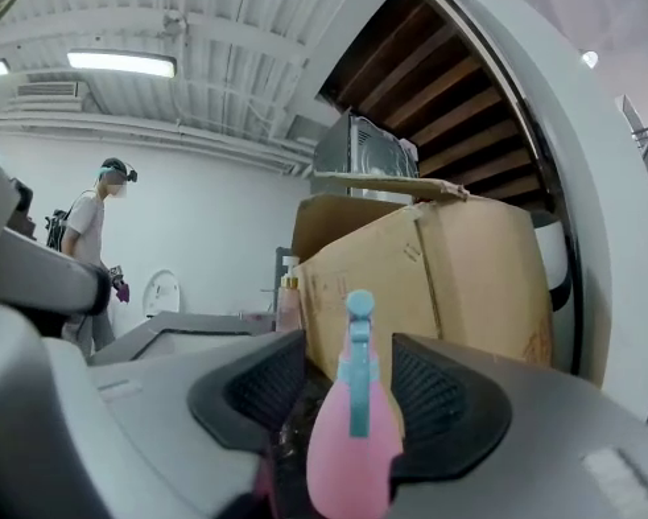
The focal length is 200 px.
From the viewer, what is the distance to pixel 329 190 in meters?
1.038

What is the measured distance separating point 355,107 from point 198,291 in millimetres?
2581

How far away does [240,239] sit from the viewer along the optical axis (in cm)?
241.1

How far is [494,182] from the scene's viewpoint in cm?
135.0

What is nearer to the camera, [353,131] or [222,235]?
[353,131]

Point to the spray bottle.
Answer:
(353, 448)

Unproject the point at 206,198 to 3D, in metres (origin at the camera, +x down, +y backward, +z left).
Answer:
(-0.715, -2.246, 1.469)

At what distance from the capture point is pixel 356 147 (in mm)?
904

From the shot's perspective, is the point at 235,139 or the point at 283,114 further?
the point at 235,139

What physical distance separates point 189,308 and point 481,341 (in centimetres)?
260.0

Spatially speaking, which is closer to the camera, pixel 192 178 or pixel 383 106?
pixel 383 106

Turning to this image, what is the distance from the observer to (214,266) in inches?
88.48

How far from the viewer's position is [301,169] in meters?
2.656

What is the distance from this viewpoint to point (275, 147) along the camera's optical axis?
7.292 ft

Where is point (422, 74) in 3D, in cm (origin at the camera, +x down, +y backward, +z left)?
(-135.3, -98.5, -69.8)

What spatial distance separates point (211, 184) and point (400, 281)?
108.22 inches

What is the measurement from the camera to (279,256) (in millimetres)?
2500

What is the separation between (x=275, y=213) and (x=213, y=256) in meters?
0.967
